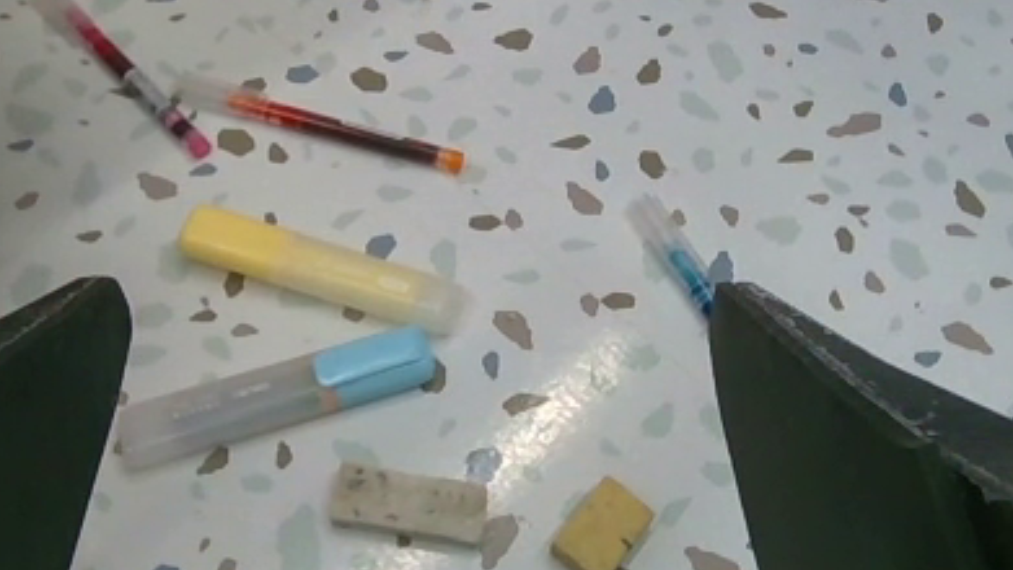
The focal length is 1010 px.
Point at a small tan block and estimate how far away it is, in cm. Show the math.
Pixel: (607, 527)
Opposite edges: (573, 568), (632, 496)
Size in the image = sqrt((632 - 573)**2 + (568 - 496)**2) = 93 px
Real size ~ 3.2 cm
Depth = focal length * real size / size in the image = 1010 * 3.2 / 93 = 34.8 cm
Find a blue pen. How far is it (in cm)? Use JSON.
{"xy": [648, 216], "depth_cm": 44.4}
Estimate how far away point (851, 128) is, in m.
0.487
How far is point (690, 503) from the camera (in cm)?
37.0
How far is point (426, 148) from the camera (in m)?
0.457
